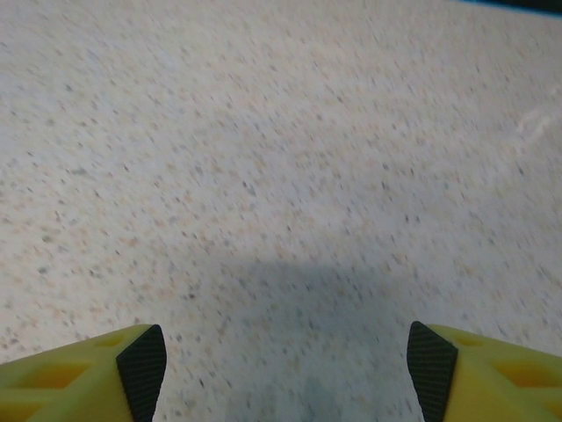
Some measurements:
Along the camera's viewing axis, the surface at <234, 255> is 18.4cm out.
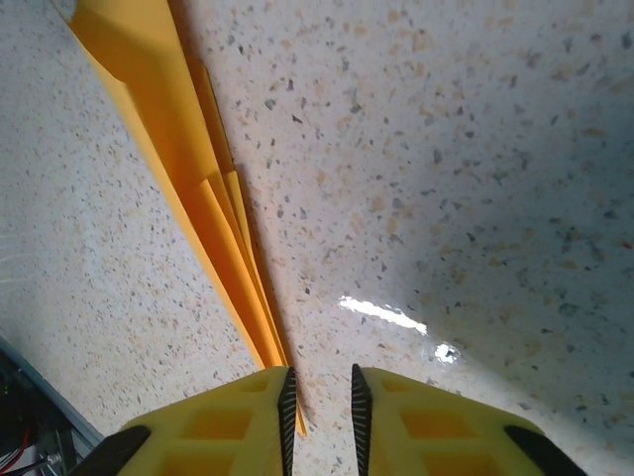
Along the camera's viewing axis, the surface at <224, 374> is 17.1cm out.
